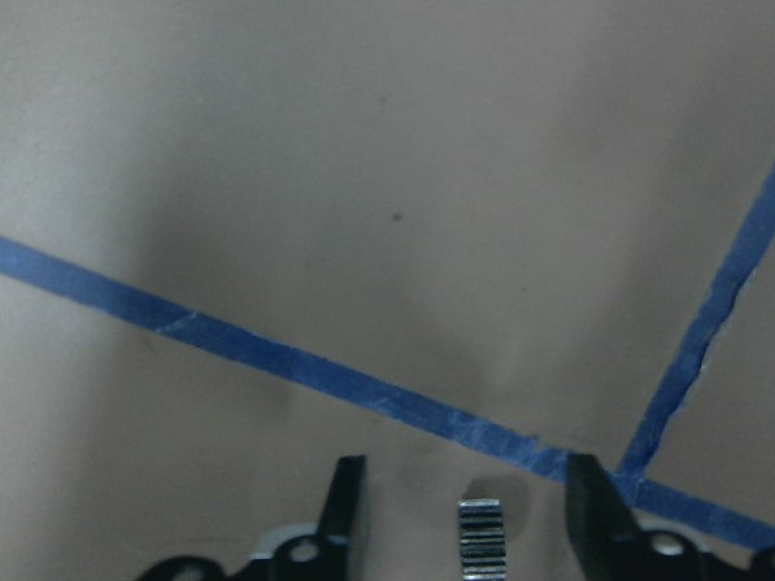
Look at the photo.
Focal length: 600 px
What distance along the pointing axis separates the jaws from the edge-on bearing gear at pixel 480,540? Approx. 1.8 cm.
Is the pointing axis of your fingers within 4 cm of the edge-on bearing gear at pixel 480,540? Yes.
